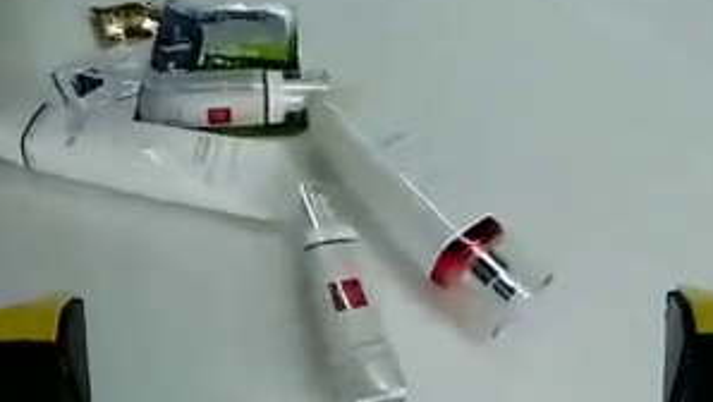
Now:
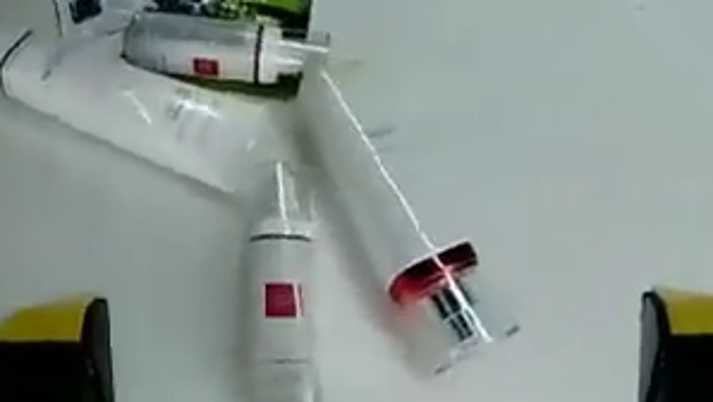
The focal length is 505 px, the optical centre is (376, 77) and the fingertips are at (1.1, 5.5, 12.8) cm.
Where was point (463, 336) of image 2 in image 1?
[506, 297]
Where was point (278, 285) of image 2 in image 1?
[342, 283]
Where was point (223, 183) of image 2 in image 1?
[260, 211]
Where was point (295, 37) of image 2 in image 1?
[293, 78]
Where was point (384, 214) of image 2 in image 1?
[408, 209]
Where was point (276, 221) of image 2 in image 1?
[320, 232]
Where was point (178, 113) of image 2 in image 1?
[204, 158]
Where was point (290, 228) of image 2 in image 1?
[337, 233]
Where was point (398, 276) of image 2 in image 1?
[439, 256]
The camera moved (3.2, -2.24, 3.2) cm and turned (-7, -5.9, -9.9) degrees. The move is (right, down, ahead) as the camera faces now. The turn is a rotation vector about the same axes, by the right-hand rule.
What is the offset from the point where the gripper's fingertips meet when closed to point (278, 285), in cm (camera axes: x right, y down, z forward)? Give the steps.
In image 1: (342, 283)
Lens distortion: large, but it has little effect on this depth
With the camera's turn undone = (342, 283) rotated by (7, 5.9, 9.9) degrees = (366, 210)
Parallax in x = 366 - 278 = 88 px
Pixels from centre = 366 - 376 = -10 px
Depth = (focal length · move right - pixels from centre · move ahead) / parallax = (505 · 3.2 - (-10) · 3.2) / 88 = (1616 - (-32)) / 88 = 1648 / 88 = 18.7 cm
Right of the camera ≈ -3.9 cm
Down from the camera ≈ 8.4 cm
Offset = (right, down, depth) - fingertips = (-3.9, 8.4, 18.7) - (1.1, 5.5, 12.8) = (-5.0, 2.9, 5.9) cm
Between the fingers? no
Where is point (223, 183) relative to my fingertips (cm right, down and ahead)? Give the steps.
In image 1: (260, 211)
Lens distortion: small
With the camera's turn undone = (260, 211) rotated by (7, 5.9, 9.9) degrees = (300, 129)
Parallax in x = 300 - 223 = 77 px
Pixels from centre = 300 - 376 = -76 px
Depth = (focal length · move right - pixels from centre · move ahead) / parallax = (505 · 3.2 - (-76) · 3.2) / 77 = (1616 - (-243.2)) / 77 = 1859.2 / 77 = 24.1 cm
Right of the camera ≈ -7.7 cm
Down from the camera ≈ 5.3 cm
Offset = (right, down, depth) - fingertips = (-7.7, 5.3, 24.1) - (1.1, 5.5, 12.8) = (-8.8, -0.2, 11.3) cm
Between the fingers? no
